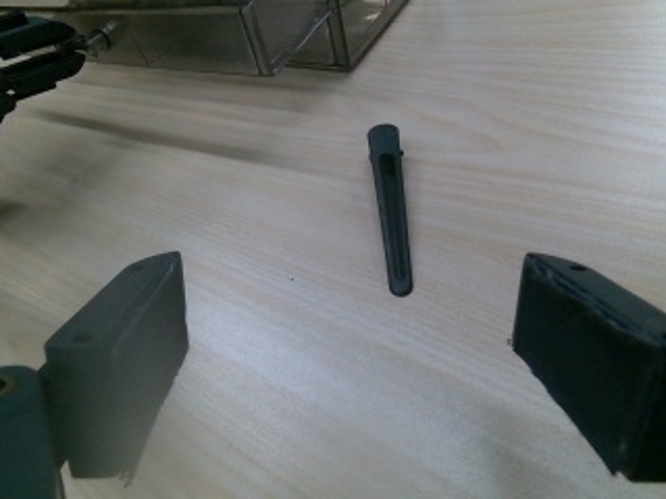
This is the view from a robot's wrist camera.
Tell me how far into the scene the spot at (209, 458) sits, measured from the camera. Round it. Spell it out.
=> Fourteen centimetres
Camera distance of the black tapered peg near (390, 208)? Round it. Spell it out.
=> Eighteen centimetres
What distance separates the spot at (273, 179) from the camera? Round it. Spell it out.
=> Twenty-one centimetres
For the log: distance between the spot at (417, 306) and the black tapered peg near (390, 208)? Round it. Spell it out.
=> Four centimetres
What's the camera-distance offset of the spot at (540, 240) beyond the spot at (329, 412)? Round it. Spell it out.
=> Two centimetres
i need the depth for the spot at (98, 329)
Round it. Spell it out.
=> Six centimetres
